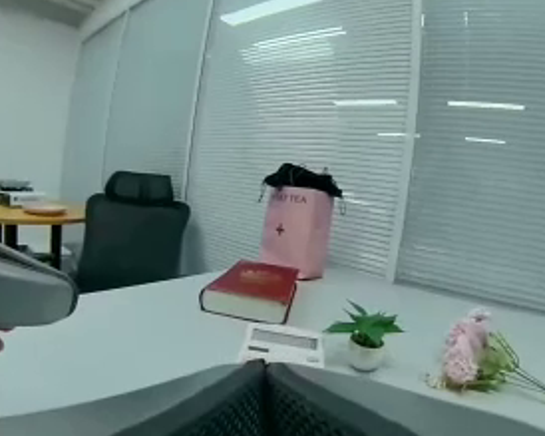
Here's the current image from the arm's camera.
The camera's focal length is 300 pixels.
Input: Compared to pixel [357, 142], how much farther from the lens is pixel [154, 162]? Tell me briefly.
Output: Depth difference is 70.9 cm.
Input: Say whether pixel [313, 212] is located less than 200 cm from the camera that shot this. Write 1 for yes and 0 for no.
Output: 1
Input: camera to pixel [307, 52] distance pls
Tell me briefly.
Output: It's roughly 117.9 cm from the lens.
Input: Give me the range from the camera to pixel [239, 10]. Tell me briefly.
Output: Depth: 139.9 cm.
